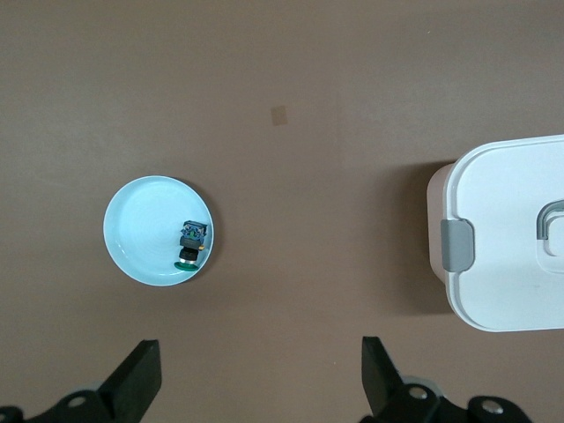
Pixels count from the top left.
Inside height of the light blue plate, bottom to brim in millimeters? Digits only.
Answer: 15
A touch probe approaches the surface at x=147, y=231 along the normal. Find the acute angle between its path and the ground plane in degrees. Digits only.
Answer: 90
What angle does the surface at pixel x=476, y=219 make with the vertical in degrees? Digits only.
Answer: 89
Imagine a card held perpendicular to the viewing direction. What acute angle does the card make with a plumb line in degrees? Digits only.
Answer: 83
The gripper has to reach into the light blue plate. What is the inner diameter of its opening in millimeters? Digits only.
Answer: 174
